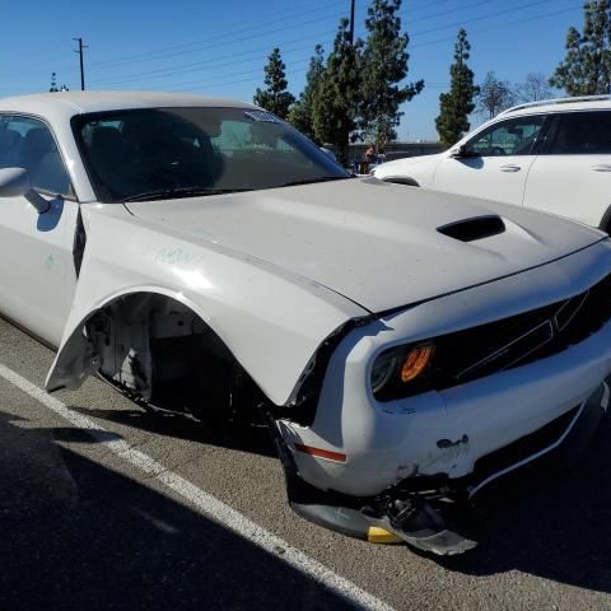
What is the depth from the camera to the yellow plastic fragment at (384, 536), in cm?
221.4
